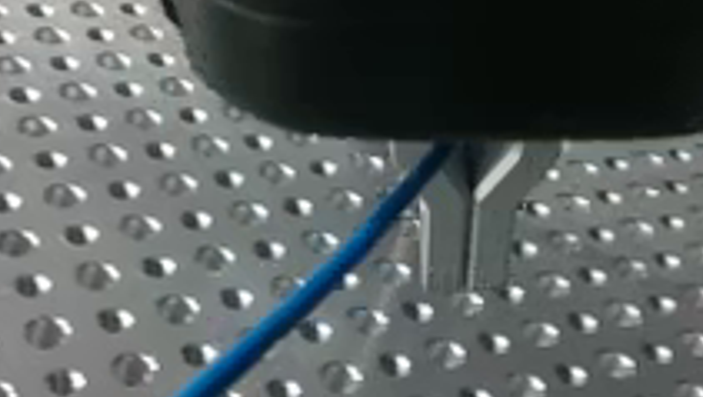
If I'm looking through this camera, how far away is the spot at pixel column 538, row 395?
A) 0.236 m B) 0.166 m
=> A)
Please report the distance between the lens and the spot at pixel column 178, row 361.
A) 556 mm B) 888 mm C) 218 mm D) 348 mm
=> C)
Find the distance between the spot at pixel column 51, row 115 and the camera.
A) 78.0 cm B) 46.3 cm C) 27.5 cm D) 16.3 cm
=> C)
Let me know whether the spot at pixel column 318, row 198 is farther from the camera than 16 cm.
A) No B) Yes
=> B)
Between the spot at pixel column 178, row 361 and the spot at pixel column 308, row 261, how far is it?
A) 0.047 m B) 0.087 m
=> A)
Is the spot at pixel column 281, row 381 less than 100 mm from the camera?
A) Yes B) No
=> B)
